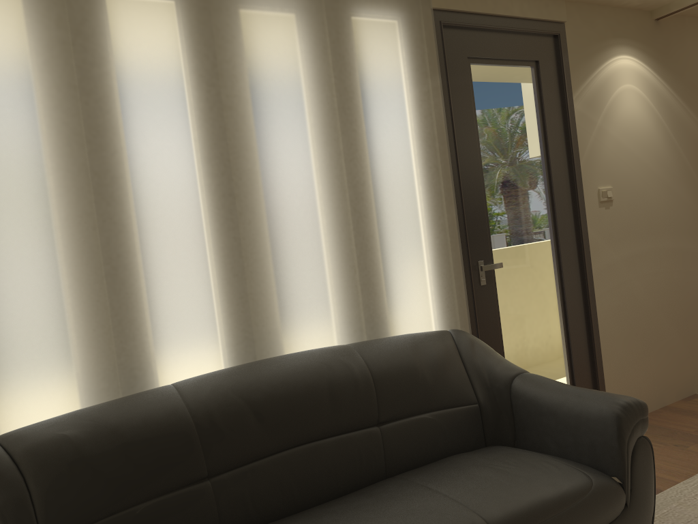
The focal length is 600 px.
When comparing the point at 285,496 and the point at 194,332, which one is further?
the point at 194,332

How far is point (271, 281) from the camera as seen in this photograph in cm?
259

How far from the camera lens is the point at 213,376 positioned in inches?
86.4

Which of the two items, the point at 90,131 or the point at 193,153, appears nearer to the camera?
the point at 90,131

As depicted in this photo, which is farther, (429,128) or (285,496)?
(429,128)

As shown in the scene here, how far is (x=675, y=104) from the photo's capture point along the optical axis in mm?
4135

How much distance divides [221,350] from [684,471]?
2.34m

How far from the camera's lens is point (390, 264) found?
2901 millimetres

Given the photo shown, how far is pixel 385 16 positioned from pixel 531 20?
1035 mm

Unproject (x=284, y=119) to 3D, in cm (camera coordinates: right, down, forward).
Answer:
(-28, -62, 264)

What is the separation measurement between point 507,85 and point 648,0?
1236 millimetres

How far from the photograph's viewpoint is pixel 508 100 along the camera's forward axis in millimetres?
3428

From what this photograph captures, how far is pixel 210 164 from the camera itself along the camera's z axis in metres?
2.47

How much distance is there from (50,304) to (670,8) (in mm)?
4027

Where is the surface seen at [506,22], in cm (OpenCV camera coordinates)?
(88, -133, 336)

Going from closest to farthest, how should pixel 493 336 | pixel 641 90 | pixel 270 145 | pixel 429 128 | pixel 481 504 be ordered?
pixel 481 504 → pixel 270 145 → pixel 429 128 → pixel 493 336 → pixel 641 90

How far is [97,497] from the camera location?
1.83 m

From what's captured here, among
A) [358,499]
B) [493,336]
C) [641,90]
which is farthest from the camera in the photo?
[641,90]

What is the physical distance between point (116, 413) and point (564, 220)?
8.85 feet

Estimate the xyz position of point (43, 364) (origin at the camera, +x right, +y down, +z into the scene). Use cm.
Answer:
(-108, 36, 215)

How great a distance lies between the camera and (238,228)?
2522 millimetres

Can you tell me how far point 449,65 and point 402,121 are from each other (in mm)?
487

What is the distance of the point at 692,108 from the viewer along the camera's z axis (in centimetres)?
424
